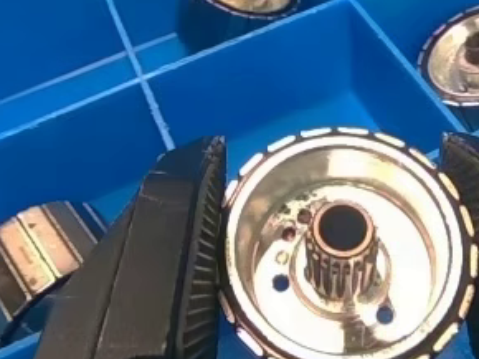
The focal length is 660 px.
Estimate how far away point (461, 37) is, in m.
0.176
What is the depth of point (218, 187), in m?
0.097
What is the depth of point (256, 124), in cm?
18.5
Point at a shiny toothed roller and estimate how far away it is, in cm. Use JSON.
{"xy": [12, 277], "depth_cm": 13.2}
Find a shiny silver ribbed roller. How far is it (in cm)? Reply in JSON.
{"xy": [350, 252], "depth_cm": 8.4}
